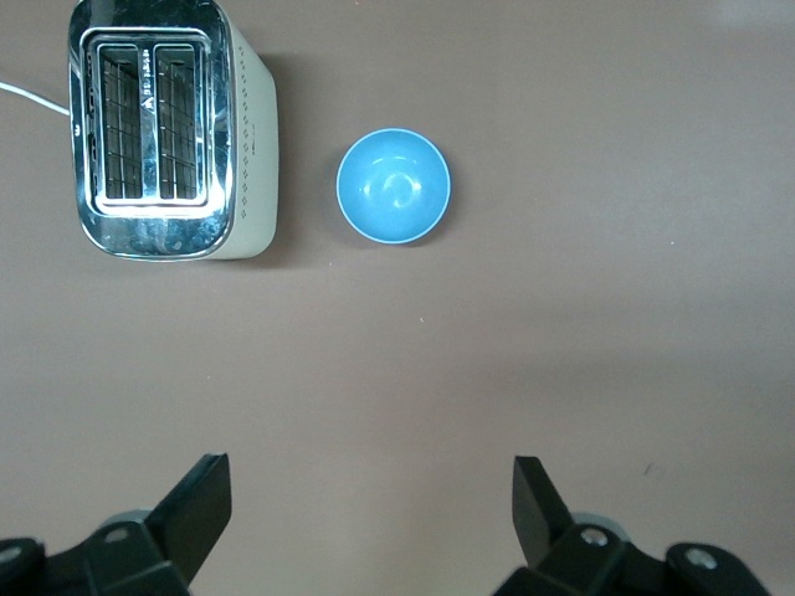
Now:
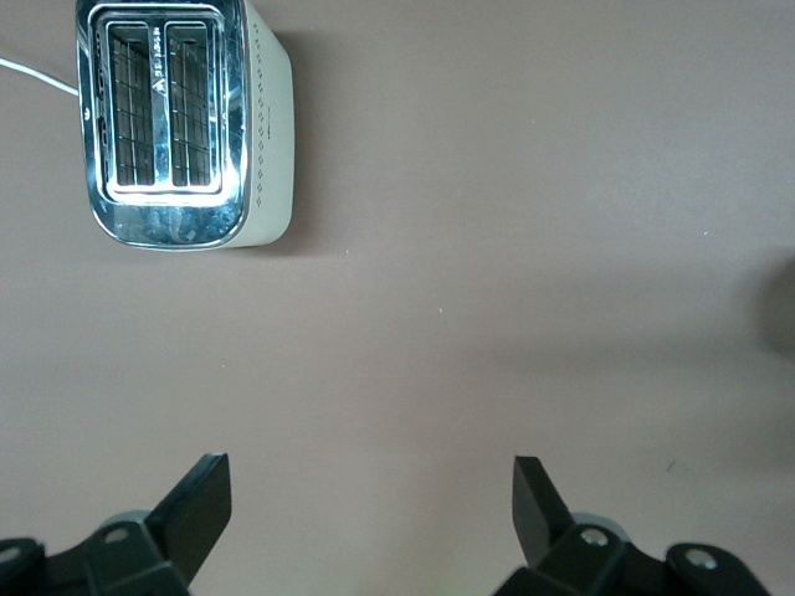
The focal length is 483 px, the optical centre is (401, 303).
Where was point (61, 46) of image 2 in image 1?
[53, 68]
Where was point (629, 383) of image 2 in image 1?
[604, 388]
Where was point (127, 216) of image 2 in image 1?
[115, 228]
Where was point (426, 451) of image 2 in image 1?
[409, 458]
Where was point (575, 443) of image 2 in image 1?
[554, 448]
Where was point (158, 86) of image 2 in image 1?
[147, 104]
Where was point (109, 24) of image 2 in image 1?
[101, 46]
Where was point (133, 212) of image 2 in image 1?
[121, 224]
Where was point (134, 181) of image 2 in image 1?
[123, 195]
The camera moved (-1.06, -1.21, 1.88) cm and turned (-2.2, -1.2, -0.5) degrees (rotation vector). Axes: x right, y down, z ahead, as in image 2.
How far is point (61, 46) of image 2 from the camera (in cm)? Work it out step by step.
Match in image 1: (53, 68)
Lens distortion: small
With the camera's turn undone = (53, 68) rotated by (2.2, 1.2, 0.5) degrees = (64, 45)
Parallax in x = 64 - 61 = 3 px, too small to triangulate
Estimated depth ≈ 58.1 cm
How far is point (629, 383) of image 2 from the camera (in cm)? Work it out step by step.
Match in image 1: (604, 388)
Lens distortion: small
With the camera's turn undone = (604, 388) rotated by (2.2, 1.2, 0.5) degrees = (614, 371)
Parallax in x = 614 - 629 = -15 px
Pixels from centre = 614 - 401 = 213 px
Depth = (focal length · move right - pixels from centre · move ahead) / parallax = (483 · (-1.06) - 213 · 1.88) / (-15) = (-511.98 - 400.44) / (-15) = -912.42 / (-15) = 60.8 cm
